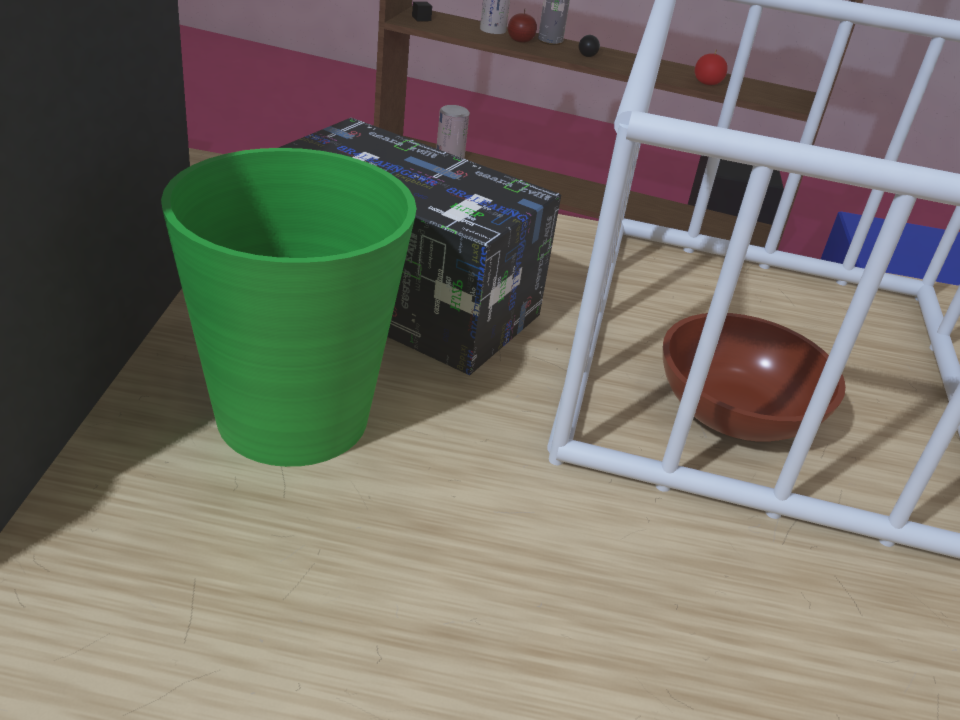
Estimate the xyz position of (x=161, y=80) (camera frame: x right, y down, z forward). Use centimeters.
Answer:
(-13.8, -12.1, 40.1)

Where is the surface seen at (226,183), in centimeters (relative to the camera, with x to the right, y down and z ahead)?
(-9.9, -6.9, 36.2)

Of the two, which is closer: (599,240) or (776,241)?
(599,240)

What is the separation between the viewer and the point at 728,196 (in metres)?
2.248

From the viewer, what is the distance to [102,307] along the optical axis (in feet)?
1.243

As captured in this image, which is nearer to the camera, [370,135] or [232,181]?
[232,181]

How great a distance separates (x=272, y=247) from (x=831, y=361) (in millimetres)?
225

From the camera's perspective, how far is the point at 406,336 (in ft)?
1.452

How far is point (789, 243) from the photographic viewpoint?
267.9 cm

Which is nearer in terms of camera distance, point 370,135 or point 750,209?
point 750,209

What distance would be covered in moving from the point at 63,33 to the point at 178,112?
110 millimetres

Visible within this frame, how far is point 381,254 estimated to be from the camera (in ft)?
1.043

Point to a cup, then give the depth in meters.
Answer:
[289, 314], 0.316 meters

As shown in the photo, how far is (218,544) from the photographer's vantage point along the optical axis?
1.095 ft

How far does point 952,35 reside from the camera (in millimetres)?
460

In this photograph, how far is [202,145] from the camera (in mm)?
2762

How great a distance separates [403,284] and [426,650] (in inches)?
7.06

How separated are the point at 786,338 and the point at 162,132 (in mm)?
304
